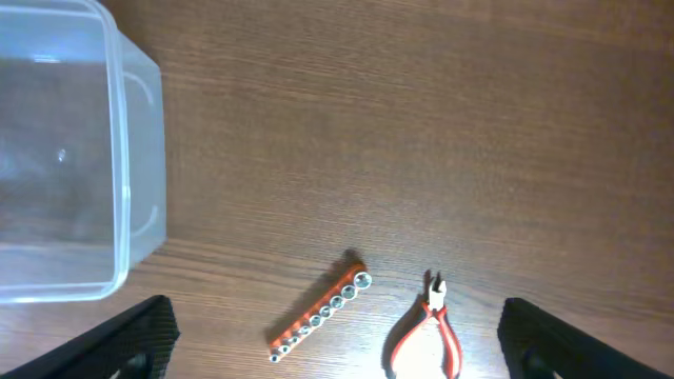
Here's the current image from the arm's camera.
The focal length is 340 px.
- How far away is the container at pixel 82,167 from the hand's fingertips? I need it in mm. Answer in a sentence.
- The distance separating the container at pixel 82,167 from the fingertips is 307 mm.
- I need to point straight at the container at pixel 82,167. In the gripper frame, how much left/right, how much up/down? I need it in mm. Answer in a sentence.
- The sideways and vertical offset from the gripper's axis to the container at pixel 82,167 is 224 mm to the left and 37 mm down.
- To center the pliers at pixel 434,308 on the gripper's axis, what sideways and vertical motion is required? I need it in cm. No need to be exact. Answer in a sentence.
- In the gripper frame, pointing the fingers straight at the pliers at pixel 434,308 calls for a shift of 10 cm to the right and 18 cm down.
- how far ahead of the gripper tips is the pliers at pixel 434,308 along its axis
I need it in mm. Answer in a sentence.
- The approach-axis offset between the TCP and the pliers at pixel 434,308 is 185 mm.
